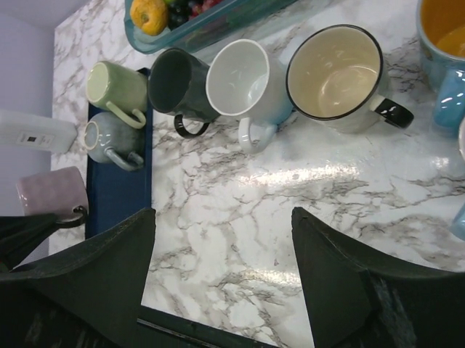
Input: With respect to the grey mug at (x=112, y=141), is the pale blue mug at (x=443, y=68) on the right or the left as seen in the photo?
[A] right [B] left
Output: A
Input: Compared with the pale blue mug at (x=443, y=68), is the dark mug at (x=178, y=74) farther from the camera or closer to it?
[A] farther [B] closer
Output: A
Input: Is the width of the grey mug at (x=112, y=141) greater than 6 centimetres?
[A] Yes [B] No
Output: A
